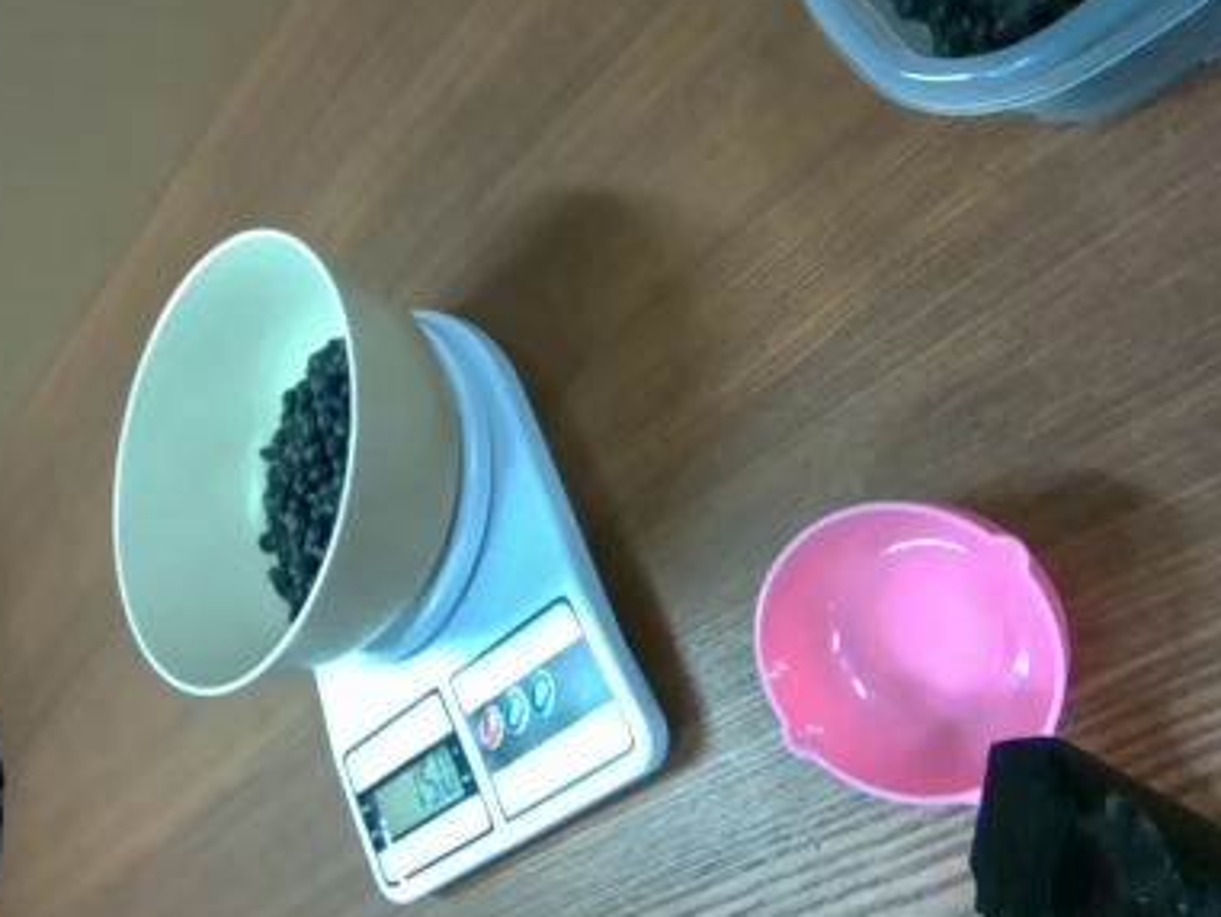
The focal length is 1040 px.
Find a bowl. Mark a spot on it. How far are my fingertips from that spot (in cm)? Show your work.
Where the fingertips would meet: pixel (503, 784), depth ≈ 9.5 cm
Bowl: pixel (264, 306), depth ≈ 41.9 cm
Forward = object depth - fingertip depth = 41.9 - 9.5 = 32.4 cm
Right of the fingertips ≈ -9.7 cm
Down from the fingertips ≈ -7.3 cm
Distance = √(forward² + right² + down²) = √(32.4² + (-9.7)² + (-7.3)²) = 34.6 cm
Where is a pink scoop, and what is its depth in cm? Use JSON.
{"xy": [911, 617], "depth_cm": 27.3}
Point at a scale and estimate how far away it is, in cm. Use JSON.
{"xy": [491, 710], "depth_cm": 36.9}
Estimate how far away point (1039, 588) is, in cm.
24.2
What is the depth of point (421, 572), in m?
0.36
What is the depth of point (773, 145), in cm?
34.3
